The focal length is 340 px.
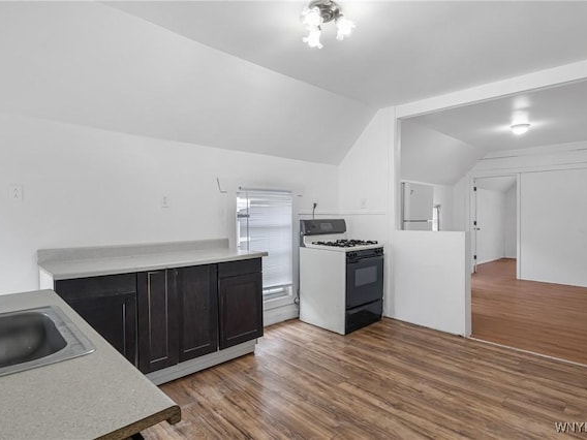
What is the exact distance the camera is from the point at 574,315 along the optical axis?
13.6ft

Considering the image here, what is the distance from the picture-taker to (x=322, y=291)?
3.64 metres

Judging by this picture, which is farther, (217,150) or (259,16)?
(217,150)

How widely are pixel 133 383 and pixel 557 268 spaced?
719 centimetres

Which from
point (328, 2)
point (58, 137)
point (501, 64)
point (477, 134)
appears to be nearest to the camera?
point (328, 2)

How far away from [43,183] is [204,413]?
1.87 metres

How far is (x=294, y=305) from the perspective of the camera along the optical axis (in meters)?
3.97

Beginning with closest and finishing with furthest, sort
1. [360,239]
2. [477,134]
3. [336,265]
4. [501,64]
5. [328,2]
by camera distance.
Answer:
[328,2], [501,64], [336,265], [360,239], [477,134]

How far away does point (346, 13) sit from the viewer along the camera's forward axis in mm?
2088

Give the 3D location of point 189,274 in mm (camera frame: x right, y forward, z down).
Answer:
(-751, 2457, 393)

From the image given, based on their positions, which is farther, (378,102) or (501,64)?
(378,102)

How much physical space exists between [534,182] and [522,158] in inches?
19.0

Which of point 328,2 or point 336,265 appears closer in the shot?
point 328,2

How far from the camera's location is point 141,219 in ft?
9.15

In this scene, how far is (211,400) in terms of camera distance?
7.31 ft

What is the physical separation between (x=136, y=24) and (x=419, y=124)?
374 centimetres

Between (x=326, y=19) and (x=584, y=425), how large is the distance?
9.17 feet

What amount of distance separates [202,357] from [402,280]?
2339mm

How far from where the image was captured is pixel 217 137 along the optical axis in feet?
10.5

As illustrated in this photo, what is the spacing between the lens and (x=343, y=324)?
11.3 feet

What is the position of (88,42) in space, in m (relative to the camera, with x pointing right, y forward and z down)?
(-1.27, 2.09, -1.10)

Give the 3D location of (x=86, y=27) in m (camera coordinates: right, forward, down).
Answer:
(-1.24, 2.02, -1.15)

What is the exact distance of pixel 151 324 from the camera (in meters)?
2.27
